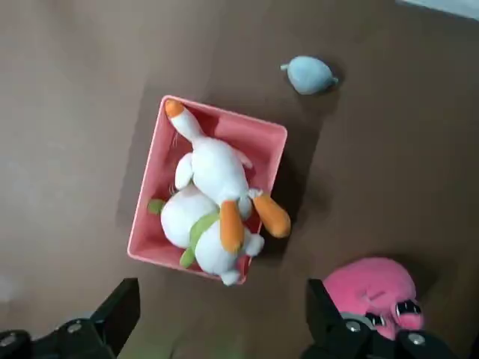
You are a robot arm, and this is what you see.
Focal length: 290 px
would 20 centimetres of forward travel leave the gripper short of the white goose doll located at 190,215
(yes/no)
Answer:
Yes.
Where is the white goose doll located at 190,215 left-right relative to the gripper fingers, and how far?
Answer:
Left: 8.8 centimetres.
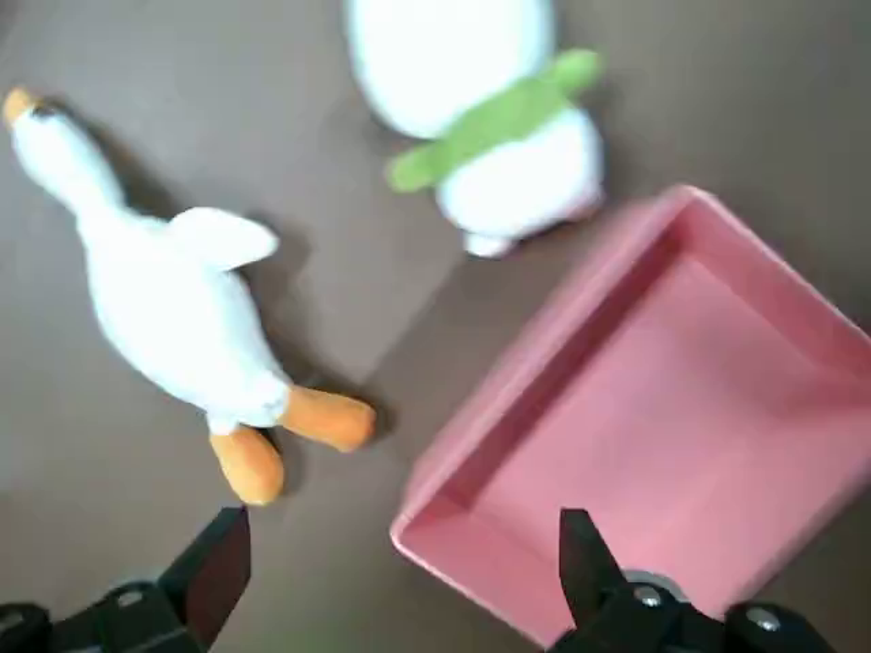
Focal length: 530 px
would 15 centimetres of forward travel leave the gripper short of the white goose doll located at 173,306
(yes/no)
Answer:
Yes.
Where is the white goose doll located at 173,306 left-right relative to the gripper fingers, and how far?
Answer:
Left: 17.4 centimetres.
